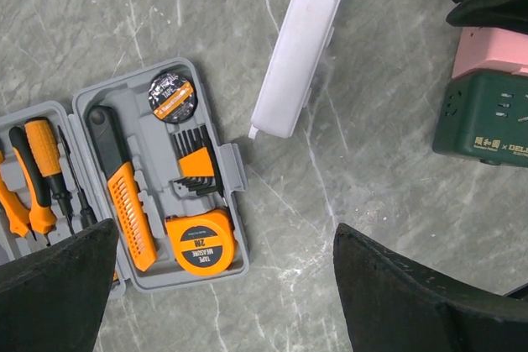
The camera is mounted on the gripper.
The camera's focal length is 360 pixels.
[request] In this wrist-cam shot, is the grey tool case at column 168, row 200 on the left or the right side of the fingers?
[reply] left
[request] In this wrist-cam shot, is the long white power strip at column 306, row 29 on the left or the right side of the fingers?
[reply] right
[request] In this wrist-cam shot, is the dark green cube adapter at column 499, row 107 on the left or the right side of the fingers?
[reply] right
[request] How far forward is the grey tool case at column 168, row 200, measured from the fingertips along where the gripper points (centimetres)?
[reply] 12.3 cm
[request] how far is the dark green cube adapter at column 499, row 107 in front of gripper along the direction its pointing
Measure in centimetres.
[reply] 11.1 cm
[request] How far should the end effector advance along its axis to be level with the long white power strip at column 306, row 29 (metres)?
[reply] 0.141 m
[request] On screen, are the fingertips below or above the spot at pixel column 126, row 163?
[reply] below
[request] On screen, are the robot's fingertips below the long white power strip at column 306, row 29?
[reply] yes
